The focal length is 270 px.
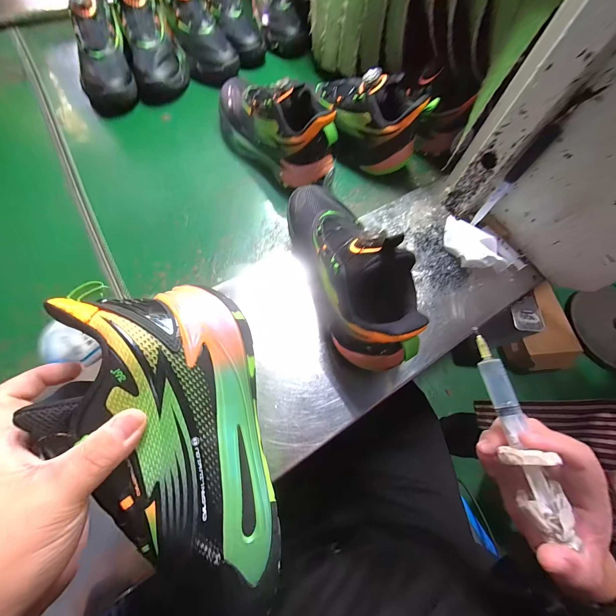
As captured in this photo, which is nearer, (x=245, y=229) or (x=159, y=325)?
(x=159, y=325)

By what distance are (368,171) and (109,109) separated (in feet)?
1.655

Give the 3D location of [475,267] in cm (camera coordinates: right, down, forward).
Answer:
(24.8, -6.0, 39.8)

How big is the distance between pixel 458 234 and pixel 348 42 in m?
0.443

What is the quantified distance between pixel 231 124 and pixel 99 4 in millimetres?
334

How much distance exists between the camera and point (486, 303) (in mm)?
382

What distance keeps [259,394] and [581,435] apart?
2.116ft

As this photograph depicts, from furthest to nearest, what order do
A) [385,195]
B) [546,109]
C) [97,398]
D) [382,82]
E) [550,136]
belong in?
1. [385,195]
2. [382,82]
3. [550,136]
4. [546,109]
5. [97,398]

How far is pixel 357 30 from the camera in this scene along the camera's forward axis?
1.623 ft

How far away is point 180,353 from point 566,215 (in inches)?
19.17

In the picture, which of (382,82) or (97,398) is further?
(382,82)

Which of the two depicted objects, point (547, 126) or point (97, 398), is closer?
point (97, 398)

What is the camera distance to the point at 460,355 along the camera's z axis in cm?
114.7

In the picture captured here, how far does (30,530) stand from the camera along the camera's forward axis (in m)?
0.127

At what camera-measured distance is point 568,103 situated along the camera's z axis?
0.965ft

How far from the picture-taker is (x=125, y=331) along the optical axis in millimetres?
174

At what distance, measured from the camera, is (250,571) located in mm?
161

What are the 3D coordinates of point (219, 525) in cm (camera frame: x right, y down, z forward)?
(-5.4, 13.3, 16.4)

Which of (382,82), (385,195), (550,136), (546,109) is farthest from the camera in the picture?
(385,195)

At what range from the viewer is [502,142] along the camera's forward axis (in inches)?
13.30

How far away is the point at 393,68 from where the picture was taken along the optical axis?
19.90 inches

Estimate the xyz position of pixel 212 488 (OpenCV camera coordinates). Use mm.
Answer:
(-60, 113, 168)

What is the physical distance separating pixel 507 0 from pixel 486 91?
3.29 inches
